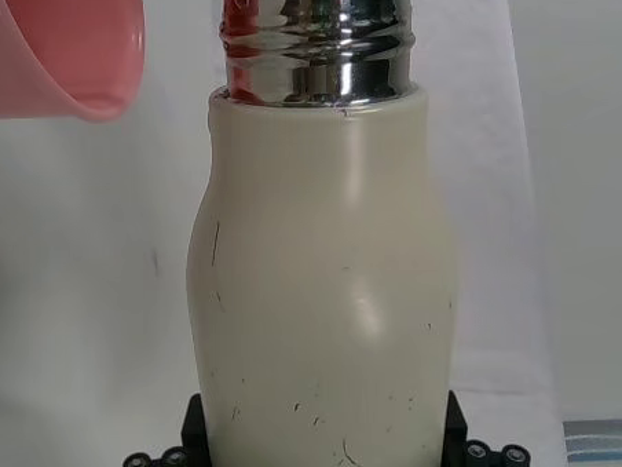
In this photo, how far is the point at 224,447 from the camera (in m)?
0.143

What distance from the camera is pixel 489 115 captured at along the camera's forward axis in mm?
555

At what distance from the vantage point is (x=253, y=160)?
11.4 centimetres

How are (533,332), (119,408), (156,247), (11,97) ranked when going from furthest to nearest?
(533,332) > (156,247) > (119,408) > (11,97)

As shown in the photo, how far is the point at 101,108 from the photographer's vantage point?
0.392ft

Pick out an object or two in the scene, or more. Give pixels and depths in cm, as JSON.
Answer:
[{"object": "thermos", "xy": [325, 349], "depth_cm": 12.1}]

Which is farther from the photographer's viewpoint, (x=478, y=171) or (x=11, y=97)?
(x=478, y=171)

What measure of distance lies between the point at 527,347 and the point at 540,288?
59mm

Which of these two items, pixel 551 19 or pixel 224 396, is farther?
pixel 551 19

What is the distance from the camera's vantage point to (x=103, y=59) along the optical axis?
5.40 inches

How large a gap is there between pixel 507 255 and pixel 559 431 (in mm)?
175

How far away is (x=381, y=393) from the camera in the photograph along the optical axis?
12.8 centimetres

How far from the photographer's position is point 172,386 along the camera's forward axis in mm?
354

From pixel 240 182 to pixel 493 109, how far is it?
496mm

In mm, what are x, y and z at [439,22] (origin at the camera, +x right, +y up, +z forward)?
(135, 222, 571)

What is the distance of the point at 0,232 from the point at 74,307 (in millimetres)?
59

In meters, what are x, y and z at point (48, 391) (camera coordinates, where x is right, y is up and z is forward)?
(-0.110, -0.067, 0.225)

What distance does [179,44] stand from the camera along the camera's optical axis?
432 millimetres
